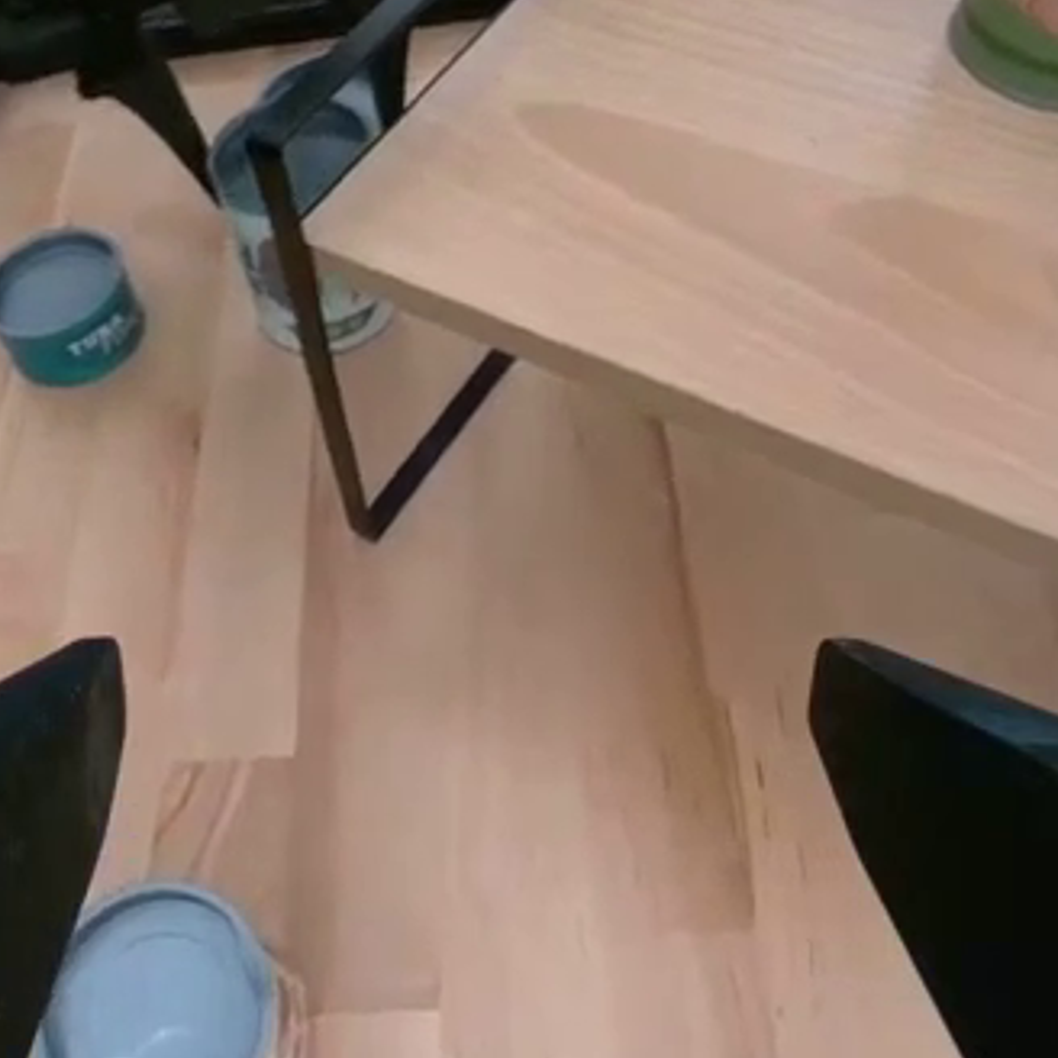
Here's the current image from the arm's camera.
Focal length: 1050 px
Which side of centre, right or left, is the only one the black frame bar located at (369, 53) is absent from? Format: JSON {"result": "right"}
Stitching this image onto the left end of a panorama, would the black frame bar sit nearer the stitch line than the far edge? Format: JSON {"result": "no"}
